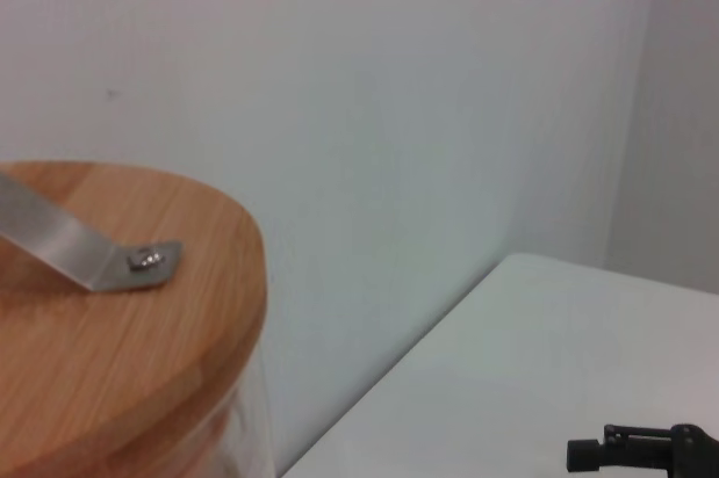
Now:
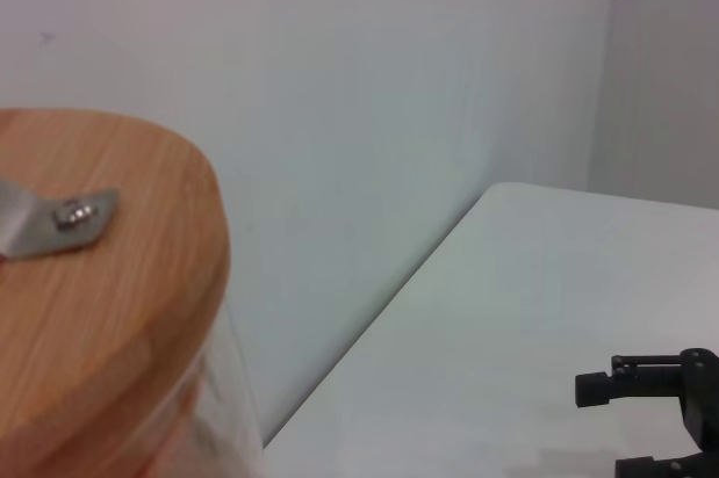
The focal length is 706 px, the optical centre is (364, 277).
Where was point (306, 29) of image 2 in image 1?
[341, 98]
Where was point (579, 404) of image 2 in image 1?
[569, 469]
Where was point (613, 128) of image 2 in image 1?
[630, 206]
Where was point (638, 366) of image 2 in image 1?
[629, 436]
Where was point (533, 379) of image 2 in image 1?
[532, 444]
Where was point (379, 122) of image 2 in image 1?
[402, 185]
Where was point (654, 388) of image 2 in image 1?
[644, 460]
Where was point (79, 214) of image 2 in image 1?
[150, 259]
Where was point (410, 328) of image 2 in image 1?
[416, 384]
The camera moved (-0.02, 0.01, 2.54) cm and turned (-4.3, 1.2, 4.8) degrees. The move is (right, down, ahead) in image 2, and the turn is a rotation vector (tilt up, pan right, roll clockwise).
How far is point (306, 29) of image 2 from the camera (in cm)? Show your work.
Same point in image 1: (341, 98)
Lens distortion: small
Corrected for the turn = (341, 98) rotated by (4.3, -1.2, -4.8) degrees = (308, 43)
Parallax in y = 43 - 29 = 14 px
Pixels from centre = 43 - 277 = -234 px
Depth = (focal length × move down - pixels from centre × move ahead) / parallax = (706 × 0.01 - (-234) × 2.54) / 14 = (7.06 - (-594.36)) / 14 = 601.42 / 14 = 43.0 cm
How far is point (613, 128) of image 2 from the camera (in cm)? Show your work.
Same point in image 1: (630, 206)
Lens distortion: small
Corrected for the turn = (630, 206) rotated by (4.3, -1.2, -4.8) degrees = (607, 131)
Parallax in x = 607 - 613 = -6 px, too small to triangulate
Depth by eye ≈ 113.3 cm
